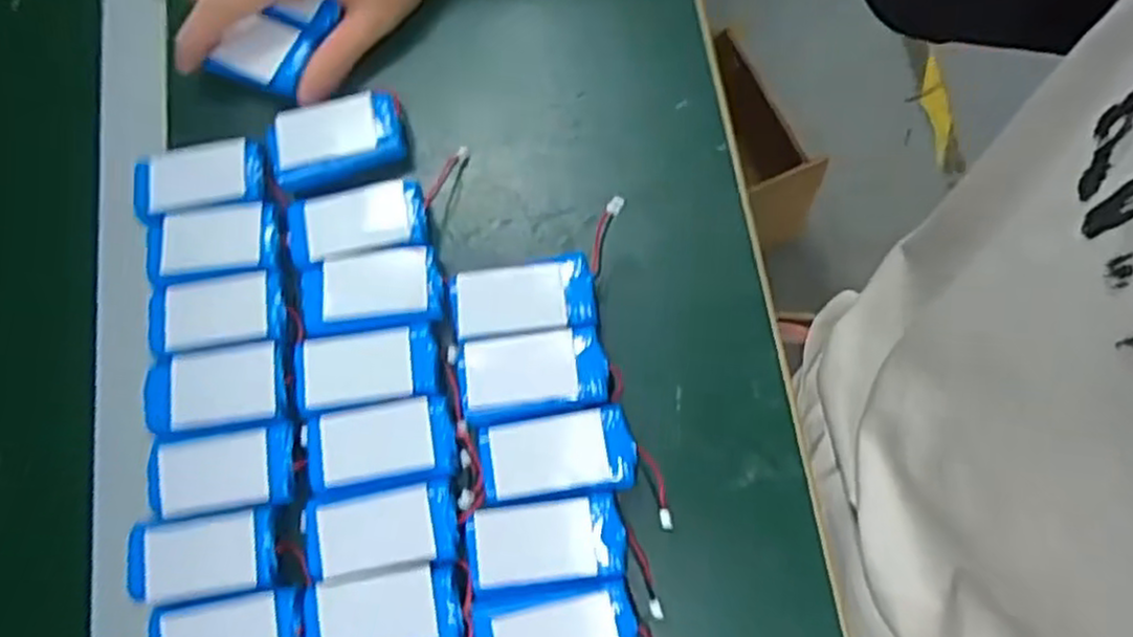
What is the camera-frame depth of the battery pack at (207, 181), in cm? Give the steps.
Edge pixels: (133, 191), (263, 164)
Actual span across the line of sight ~ 6.9 cm
Span in the image = sqrt((263 - 133)**2 + (191 - 164)**2) = 133 px
Focal length ~ 760 px
Distance from the camera = focal length * actual span / span in the image = 760 * 6.9 / 133 = 39.4 cm
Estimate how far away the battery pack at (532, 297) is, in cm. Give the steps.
Edge pixels: (451, 305), (594, 287)
Actual span across the line of sight ~ 6.8 cm
Span in the image = sqrt((594 - 451)**2 + (305 - 287)**2) = 144 px
Distance from the camera = focal length * actual span / span in the image = 760 * 6.8 / 144 = 35.9 cm
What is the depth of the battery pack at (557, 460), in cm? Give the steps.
Edge pixels: (480, 465), (636, 444)
Actual span across the line of sight ~ 7.0 cm
Span in the image = sqrt((636 - 480)**2 + (465 - 444)**2) = 157 px
Distance from the camera = focal length * actual span / span in the image = 760 * 7.0 / 157 = 33.9 cm
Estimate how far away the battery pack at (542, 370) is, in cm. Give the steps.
Edge pixels: (459, 386), (608, 362)
Actual span across the line of sight ~ 6.9 cm
Span in the image = sqrt((608 - 459)**2 + (386 - 362)**2) = 151 px
Distance from the camera = focal length * actual span / span in the image = 760 * 6.9 / 151 = 34.7 cm
